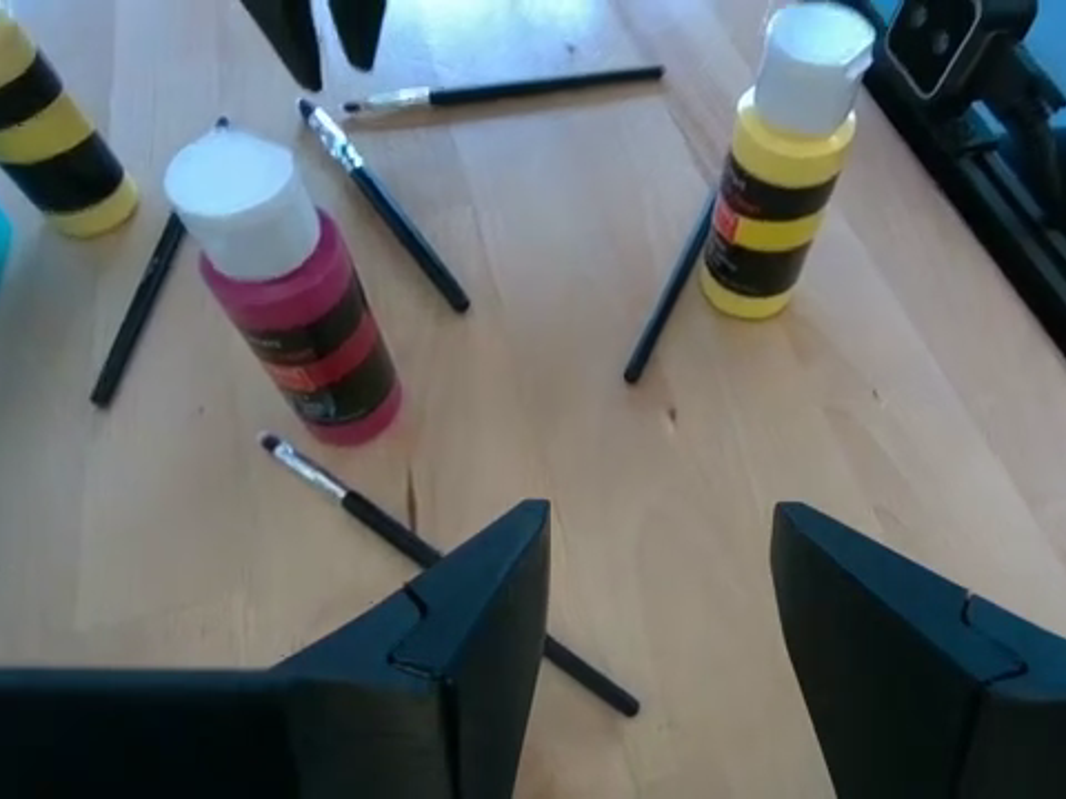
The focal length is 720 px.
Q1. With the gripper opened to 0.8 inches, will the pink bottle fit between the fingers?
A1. no

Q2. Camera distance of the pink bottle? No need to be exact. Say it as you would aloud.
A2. six inches

